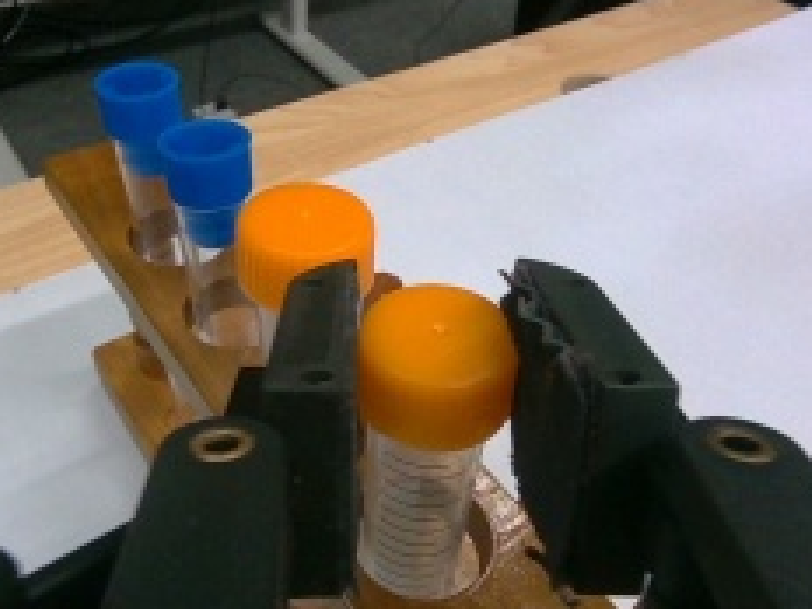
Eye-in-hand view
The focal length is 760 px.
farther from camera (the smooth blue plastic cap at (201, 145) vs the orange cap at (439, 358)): The smooth blue plastic cap
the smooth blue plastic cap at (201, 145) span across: 14 millimetres
